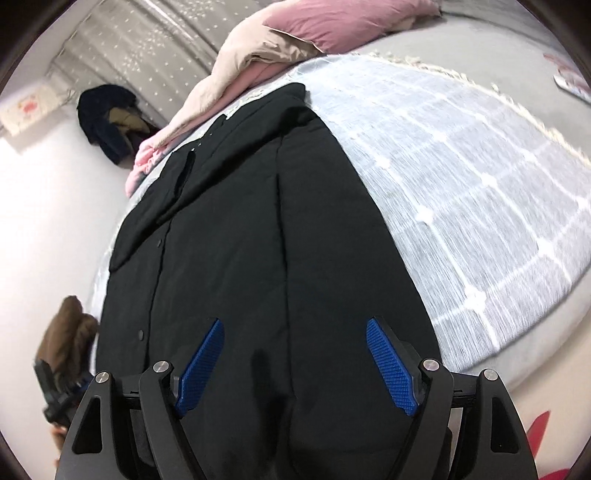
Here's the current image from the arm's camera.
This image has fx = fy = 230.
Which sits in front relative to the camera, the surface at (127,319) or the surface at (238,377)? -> The surface at (238,377)
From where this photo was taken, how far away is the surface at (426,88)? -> 224mm
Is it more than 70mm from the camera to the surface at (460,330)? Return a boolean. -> True
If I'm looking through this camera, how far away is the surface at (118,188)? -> 1683mm
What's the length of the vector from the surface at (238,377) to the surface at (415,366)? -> 122mm
